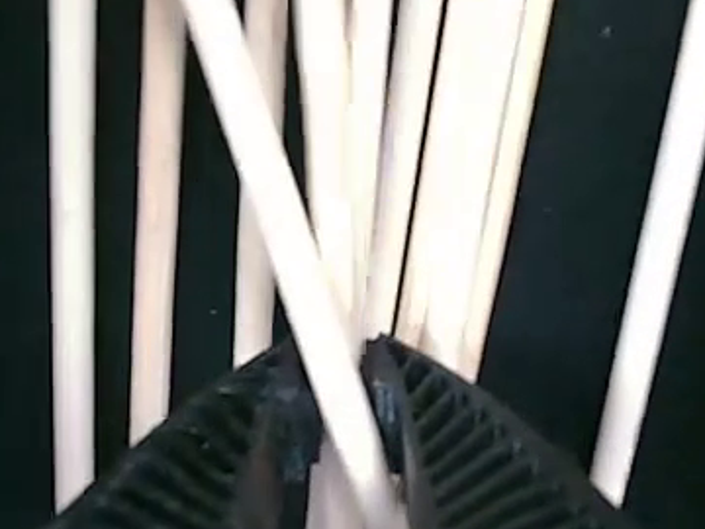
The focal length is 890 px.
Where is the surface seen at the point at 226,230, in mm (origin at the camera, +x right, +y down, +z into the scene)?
(-19, -5, 133)

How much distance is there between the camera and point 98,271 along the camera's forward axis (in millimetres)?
135

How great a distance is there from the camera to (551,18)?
0.122m

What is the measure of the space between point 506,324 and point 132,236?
0.058 meters

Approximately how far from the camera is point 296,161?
0.130 meters

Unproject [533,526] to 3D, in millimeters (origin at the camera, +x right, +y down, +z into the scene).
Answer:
(19, 28, 94)

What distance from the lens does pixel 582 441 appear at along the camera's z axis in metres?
0.143

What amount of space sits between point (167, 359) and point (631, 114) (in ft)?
0.260

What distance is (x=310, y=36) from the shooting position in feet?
0.396

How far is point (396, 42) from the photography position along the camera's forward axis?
0.405ft

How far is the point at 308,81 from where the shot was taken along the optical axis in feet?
0.403

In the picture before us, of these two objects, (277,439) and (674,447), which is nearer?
(277,439)

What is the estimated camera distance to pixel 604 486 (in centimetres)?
14.3

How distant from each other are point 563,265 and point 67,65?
77 millimetres

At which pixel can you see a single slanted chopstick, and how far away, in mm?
[265, 165], 116 mm
